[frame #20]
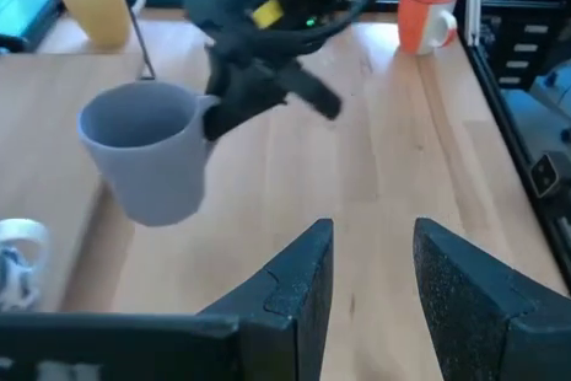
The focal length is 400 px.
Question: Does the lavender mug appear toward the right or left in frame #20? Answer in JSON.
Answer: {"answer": "left"}

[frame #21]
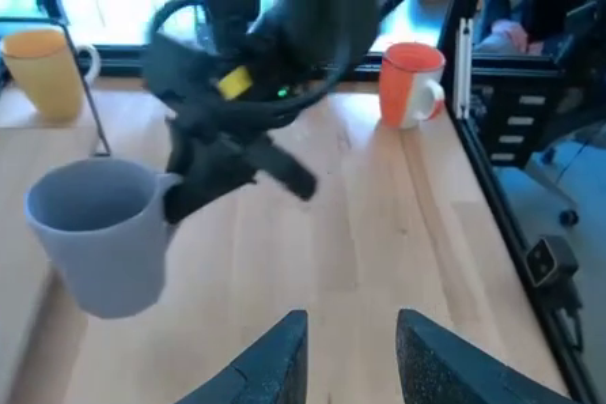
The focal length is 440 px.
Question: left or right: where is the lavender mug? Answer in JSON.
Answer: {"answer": "left"}

